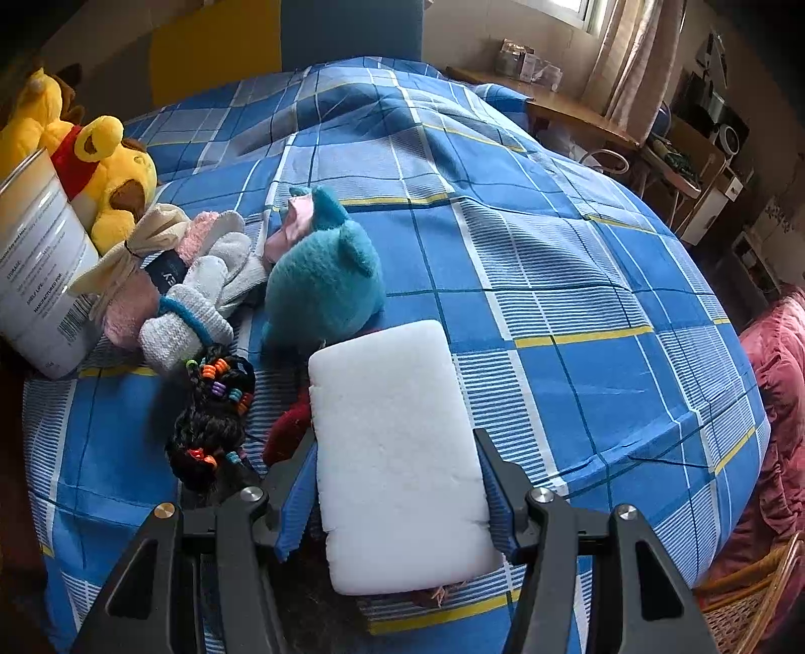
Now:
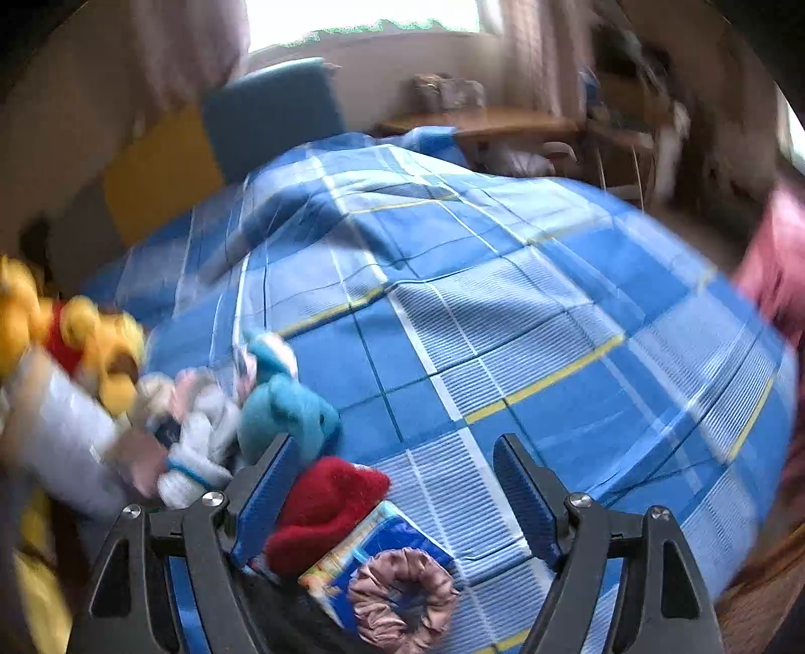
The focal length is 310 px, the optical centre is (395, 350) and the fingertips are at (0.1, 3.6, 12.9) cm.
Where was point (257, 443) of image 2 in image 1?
[307, 287]
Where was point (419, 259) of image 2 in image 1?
[483, 188]
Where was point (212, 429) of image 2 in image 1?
[227, 279]
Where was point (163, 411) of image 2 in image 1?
[170, 248]
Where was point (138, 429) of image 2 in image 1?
[131, 265]
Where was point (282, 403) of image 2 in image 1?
[358, 247]
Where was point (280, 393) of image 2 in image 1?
[357, 237]
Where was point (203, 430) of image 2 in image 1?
[216, 277]
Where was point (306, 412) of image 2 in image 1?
[376, 270]
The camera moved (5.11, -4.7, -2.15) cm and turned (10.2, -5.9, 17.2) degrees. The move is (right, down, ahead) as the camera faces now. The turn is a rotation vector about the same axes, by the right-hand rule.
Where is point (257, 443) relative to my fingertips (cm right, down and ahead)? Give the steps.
Match in image 1: (307, 287)
Lens distortion: too large to triangulate
Depth ≈ 16.7 cm
Right of the camera ≈ -8.3 cm
Down from the camera ≈ 5.6 cm
From the fingertips = (right, down, depth) - fingertips = (-8.3, 5.6, 16.7) - (0.1, 3.6, 12.9) = (-8.4, 2.0, 3.8) cm
Between the fingers? no
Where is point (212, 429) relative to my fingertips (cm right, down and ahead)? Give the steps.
Match in image 1: (227, 279)
Lens distortion: too large to triangulate
Depth ≈ 20.8 cm
Right of the camera ≈ -14.5 cm
Down from the camera ≈ 6.3 cm
From the fingertips = (right, down, depth) - fingertips = (-14.5, 6.3, 20.8) - (0.1, 3.6, 12.9) = (-14.6, 2.7, 7.9) cm
Between the fingers? no
